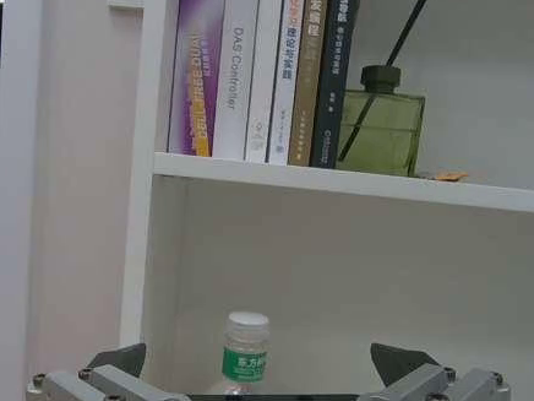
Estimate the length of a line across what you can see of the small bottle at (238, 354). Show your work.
Real size ≈ 3.9 cm
Opposite edges: (224, 350), (264, 361)
Size in the image = √((264 − 224)² + (361 − 350)²) = 41 px
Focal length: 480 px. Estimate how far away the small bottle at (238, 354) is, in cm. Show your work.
Distance = focal length × real size / size in the image = 480 × 3.9 / 41 = 45.7 cm
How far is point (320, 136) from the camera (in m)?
0.45
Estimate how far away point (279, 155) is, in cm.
45.0
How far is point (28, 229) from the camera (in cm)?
65.6
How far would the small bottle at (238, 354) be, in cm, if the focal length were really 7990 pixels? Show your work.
Distance = focal length × real size / size in the image = 7990 × 3.9 / 41 = 760.0 cm
